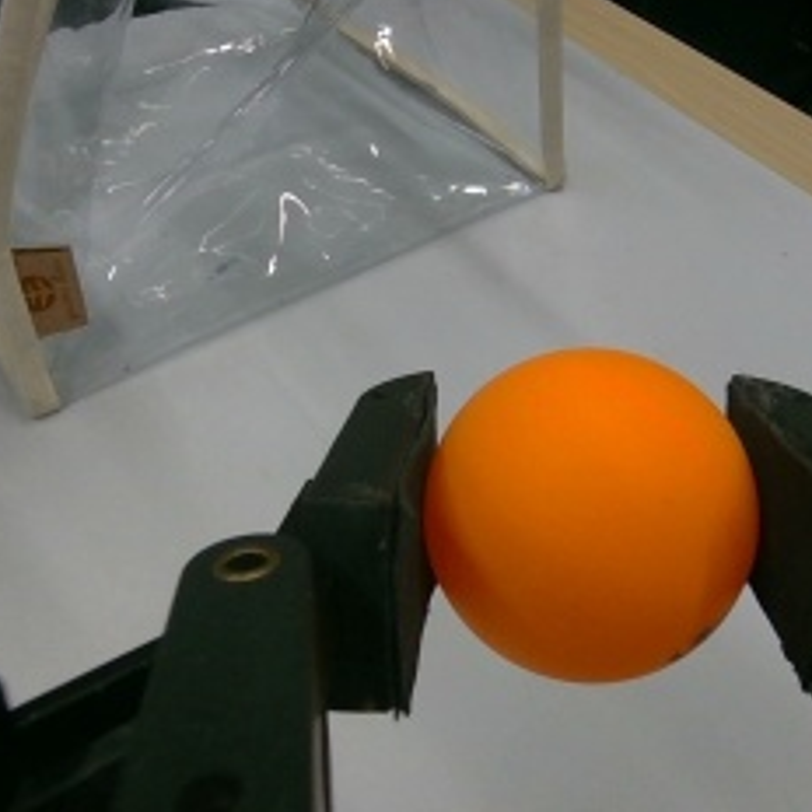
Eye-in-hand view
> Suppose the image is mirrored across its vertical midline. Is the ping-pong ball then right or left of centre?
left
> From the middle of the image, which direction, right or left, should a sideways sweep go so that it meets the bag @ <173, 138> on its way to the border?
left
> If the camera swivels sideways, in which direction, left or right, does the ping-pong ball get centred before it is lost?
right
